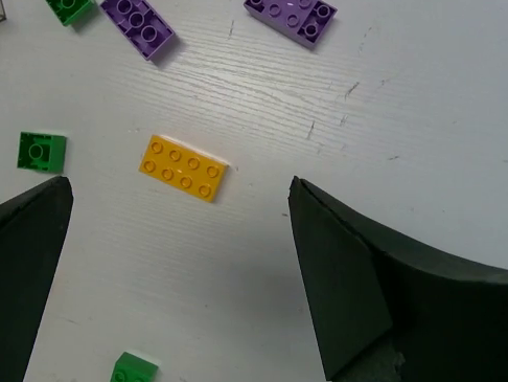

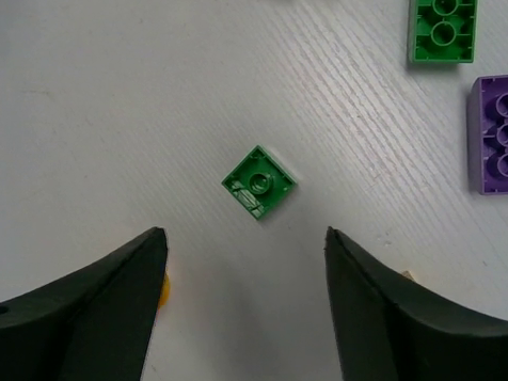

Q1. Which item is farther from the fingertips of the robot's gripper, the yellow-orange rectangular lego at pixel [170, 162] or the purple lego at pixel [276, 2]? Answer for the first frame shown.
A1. the purple lego

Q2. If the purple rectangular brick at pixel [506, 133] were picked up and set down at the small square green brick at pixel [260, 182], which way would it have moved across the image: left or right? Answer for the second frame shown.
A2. left

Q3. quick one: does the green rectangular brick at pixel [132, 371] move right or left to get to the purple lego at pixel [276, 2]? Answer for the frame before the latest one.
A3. right

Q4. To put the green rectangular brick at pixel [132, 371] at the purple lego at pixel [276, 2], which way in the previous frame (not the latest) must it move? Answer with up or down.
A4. up

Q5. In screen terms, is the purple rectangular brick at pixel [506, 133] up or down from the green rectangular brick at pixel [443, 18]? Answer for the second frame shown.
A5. down

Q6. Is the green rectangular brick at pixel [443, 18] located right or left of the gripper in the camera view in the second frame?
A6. right

